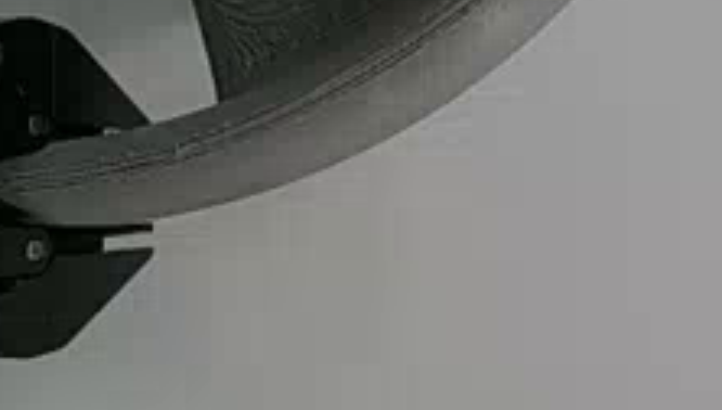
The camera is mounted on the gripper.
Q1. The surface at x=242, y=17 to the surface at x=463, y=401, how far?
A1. 255 mm

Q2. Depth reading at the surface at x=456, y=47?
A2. 111 mm

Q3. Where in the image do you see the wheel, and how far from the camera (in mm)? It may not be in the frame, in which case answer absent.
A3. x=395, y=99, 114 mm

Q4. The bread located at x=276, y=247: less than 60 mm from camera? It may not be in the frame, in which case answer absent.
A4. absent

